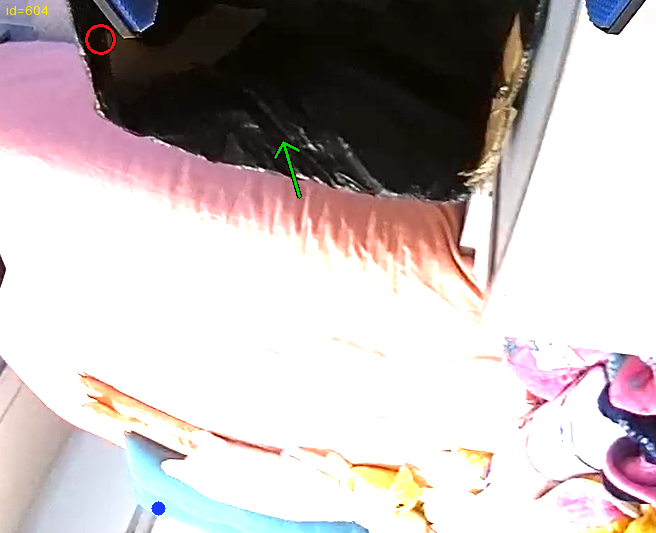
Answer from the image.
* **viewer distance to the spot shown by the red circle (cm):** 36.2
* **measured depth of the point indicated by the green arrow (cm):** 40.1
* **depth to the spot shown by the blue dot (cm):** 185.7
